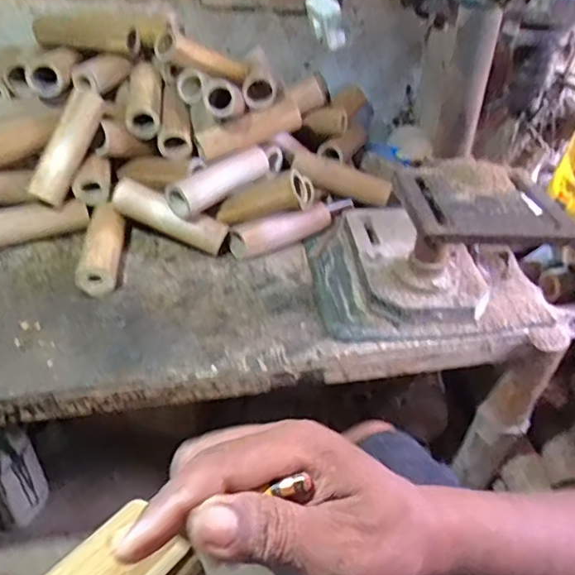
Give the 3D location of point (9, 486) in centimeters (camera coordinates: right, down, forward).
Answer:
(-47.5, 34.1, 96.9)

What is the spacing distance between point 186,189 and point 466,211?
1.404 feet

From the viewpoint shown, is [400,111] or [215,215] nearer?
[215,215]

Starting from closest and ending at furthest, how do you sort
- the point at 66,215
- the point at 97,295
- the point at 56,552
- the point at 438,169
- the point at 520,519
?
the point at 520,519
the point at 438,169
the point at 97,295
the point at 66,215
the point at 56,552

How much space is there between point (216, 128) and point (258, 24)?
34.2 cm

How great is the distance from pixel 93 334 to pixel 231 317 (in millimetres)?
181

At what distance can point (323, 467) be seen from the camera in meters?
0.227

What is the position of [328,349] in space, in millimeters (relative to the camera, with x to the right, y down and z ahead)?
(55, 81, 725)

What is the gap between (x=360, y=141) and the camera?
1.097 meters

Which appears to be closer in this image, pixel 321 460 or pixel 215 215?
pixel 321 460

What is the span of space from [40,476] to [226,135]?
71.7 centimetres

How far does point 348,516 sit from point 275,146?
819 mm

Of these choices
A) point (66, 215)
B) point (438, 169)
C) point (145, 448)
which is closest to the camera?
point (438, 169)

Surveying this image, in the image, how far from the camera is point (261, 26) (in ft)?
3.610

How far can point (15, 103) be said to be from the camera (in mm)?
937

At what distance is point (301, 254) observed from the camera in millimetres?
913

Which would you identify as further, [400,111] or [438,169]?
[400,111]

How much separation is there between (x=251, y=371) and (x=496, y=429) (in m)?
0.456

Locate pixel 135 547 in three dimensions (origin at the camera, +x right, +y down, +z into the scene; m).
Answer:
(-0.054, 0.093, 0.201)

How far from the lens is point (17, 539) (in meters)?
1.046

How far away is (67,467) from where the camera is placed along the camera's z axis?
3.618ft

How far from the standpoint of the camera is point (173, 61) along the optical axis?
96.2 centimetres

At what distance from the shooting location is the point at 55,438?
3.604 feet
